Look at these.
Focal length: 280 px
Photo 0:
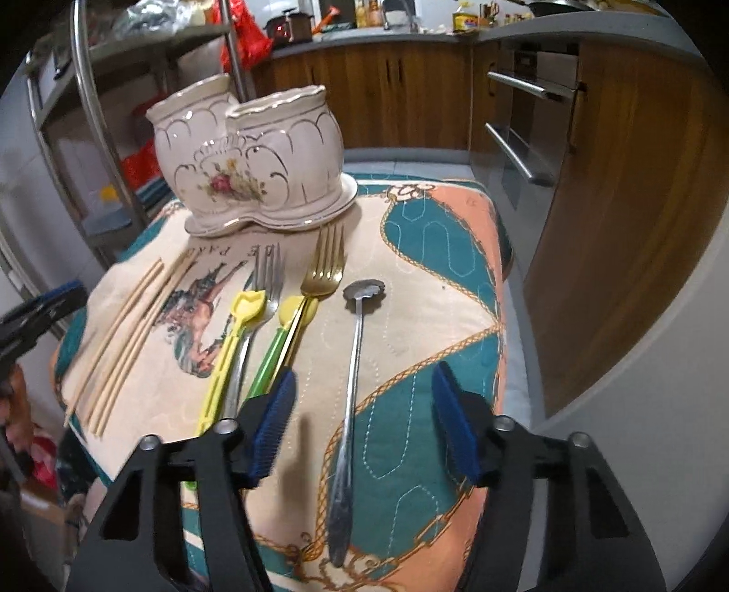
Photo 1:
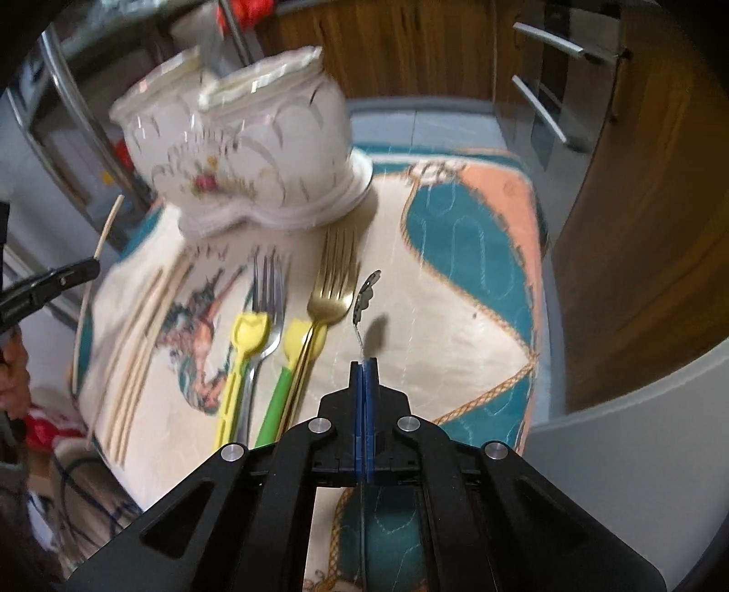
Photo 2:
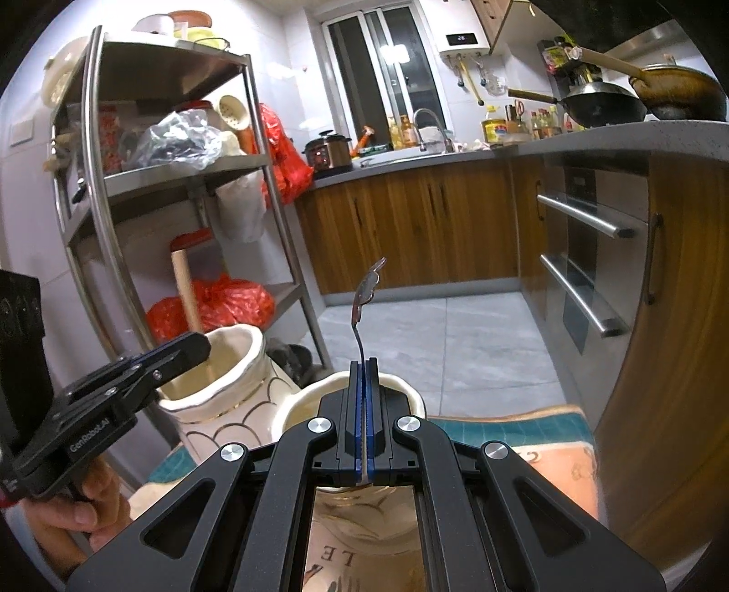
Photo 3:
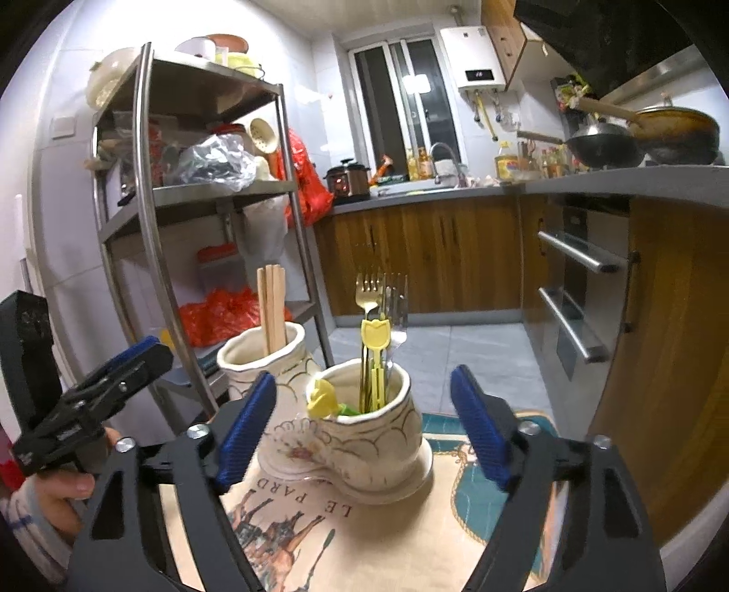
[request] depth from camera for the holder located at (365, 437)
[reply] 17.9 centimetres
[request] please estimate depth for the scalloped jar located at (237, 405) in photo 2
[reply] 12.8 centimetres
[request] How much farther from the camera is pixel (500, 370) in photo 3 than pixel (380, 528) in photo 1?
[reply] 104.5 centimetres
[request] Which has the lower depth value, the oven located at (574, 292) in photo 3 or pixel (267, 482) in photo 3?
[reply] Pixel (267, 482) in photo 3
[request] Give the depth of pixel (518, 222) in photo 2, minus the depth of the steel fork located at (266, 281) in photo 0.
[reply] 105.1 centimetres
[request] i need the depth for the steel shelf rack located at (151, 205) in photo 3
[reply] 40.0 centimetres
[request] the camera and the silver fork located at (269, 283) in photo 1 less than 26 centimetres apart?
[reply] Yes
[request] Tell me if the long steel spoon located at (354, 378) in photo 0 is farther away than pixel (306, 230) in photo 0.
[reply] No
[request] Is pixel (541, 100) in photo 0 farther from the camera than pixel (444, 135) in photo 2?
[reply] No
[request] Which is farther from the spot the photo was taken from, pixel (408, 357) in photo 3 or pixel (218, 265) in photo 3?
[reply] Pixel (408, 357) in photo 3
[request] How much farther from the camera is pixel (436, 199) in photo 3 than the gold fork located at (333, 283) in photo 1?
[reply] 122.9 centimetres
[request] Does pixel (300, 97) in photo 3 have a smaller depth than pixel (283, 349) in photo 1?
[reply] No
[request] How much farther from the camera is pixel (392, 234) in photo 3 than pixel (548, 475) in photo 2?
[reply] 139.9 centimetres
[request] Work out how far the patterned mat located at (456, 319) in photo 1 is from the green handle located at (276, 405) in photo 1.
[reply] 10.8 centimetres
